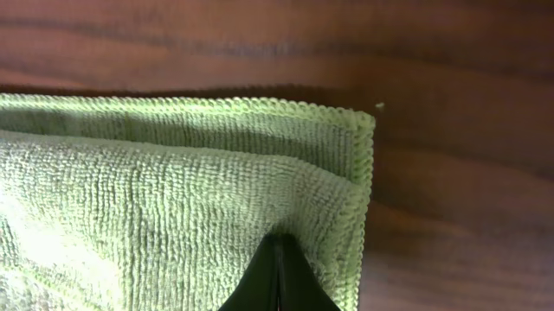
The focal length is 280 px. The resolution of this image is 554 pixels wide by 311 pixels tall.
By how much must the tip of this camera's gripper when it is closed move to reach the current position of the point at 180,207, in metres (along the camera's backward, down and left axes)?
(-0.002, -0.016, 0.032)

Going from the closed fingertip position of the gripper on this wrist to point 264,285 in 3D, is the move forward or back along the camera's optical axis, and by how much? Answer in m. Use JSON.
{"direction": "back", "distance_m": 0.033}

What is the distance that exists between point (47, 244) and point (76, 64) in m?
0.076

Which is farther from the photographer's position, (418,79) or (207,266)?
(207,266)

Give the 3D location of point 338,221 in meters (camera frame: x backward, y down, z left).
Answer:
(-0.085, 0.020, -0.019)

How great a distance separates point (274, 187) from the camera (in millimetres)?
87

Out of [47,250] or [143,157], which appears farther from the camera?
[47,250]

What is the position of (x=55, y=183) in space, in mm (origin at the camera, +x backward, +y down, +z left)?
(-105, 11, 82)

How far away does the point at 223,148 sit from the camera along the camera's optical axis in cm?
9.7

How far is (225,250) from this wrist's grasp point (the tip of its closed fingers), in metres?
0.017

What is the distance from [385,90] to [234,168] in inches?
2.04

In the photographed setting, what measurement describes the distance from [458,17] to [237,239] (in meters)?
0.093

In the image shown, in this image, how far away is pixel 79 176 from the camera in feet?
0.336

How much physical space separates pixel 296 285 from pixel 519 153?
7.4 cm

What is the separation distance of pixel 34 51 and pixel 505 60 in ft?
0.517

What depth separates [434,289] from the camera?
93 millimetres

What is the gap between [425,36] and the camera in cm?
7.8

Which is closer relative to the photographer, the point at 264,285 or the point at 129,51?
the point at 264,285

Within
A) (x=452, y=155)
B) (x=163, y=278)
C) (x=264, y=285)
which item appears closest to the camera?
(x=264, y=285)

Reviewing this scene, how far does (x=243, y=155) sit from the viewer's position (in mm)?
92

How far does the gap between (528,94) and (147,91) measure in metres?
0.117

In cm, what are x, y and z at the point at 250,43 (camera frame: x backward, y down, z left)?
(-8.8, -3.5, 0.8)

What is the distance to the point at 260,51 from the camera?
0.290 feet

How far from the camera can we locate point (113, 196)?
10.1 cm

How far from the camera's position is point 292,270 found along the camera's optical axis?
2.66 inches

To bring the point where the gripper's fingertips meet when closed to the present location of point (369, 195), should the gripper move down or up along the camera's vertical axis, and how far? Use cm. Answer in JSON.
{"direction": "up", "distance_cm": 2.2}

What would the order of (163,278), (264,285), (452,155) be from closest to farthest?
(264,285) → (452,155) → (163,278)
